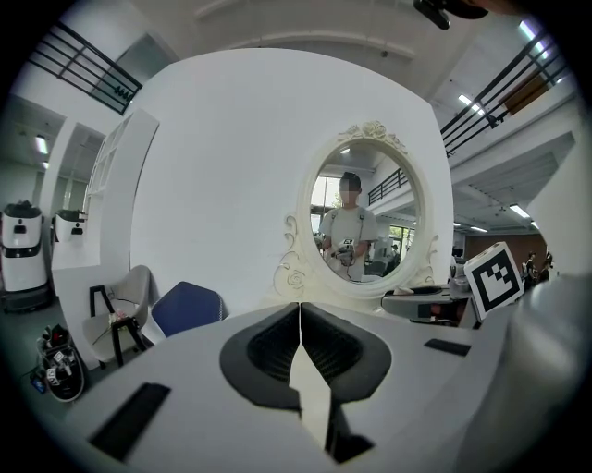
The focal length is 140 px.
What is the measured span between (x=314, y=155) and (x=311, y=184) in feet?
0.398

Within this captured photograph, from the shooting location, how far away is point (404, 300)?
0.147m

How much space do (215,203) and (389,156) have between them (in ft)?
2.528

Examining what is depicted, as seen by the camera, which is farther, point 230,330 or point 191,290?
point 191,290

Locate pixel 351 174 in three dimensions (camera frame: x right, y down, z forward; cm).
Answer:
(21.1, -24.1, 50.1)

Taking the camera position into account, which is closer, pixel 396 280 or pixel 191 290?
pixel 396 280

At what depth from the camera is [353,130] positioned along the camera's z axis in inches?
17.89

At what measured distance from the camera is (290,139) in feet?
1.666

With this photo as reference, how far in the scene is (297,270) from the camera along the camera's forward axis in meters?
0.479

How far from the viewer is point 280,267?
0.484 meters

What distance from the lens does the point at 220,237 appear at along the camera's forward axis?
542mm

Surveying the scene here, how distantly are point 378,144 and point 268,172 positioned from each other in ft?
1.537

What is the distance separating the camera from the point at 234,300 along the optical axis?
1.756ft

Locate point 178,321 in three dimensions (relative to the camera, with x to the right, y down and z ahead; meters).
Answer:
(-0.529, 0.382, 0.451)

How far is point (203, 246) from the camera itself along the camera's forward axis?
0.555m

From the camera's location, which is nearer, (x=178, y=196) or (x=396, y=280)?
(x=396, y=280)

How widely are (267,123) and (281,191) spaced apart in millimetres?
354
